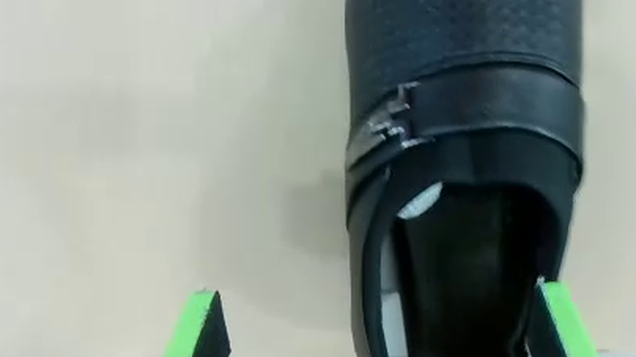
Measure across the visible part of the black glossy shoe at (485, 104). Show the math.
True span ~ 7.8 cm
Edges: (351, 104), (581, 104)
Span in the image = 581 - 351 = 230 px
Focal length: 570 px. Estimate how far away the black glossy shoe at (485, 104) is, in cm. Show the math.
Distance from the camera = focal length * true span / span in the image = 570 * 7.8 / 230 = 19.3 cm
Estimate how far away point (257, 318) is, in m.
0.274
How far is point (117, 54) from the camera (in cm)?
24.5
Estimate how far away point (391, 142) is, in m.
0.177
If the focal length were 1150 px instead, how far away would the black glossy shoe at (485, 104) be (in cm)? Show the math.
Distance from the camera = focal length * true span / span in the image = 1150 * 7.8 / 230 = 39.0 cm
